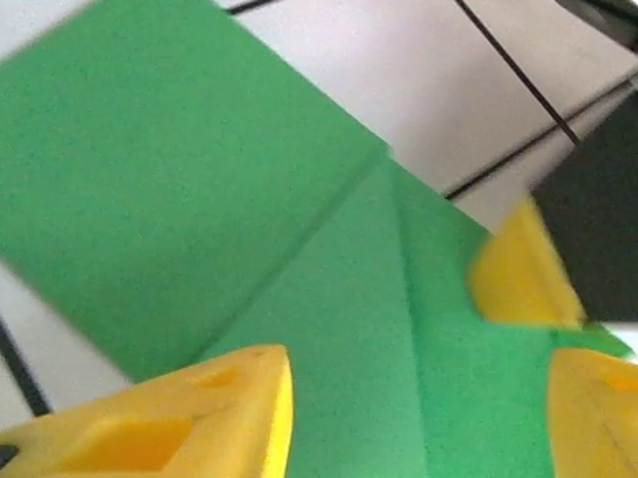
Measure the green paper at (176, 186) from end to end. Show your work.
Real size ~ 10.4 cm
Opposite edges: (27, 50), (270, 272)
Size in the image = sqrt((270 - 27)**2 + (272 - 50)**2) = 329 px
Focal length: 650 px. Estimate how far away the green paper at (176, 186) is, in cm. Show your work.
Depth = focal length * real size / size in the image = 650 * 10.4 / 329 = 20.5 cm
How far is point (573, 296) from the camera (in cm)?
15.3
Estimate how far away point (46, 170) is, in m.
0.187
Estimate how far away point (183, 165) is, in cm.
20.2
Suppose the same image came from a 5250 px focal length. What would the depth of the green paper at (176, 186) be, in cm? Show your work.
Depth = focal length * real size / size in the image = 5250 * 10.4 / 329 = 166.0 cm
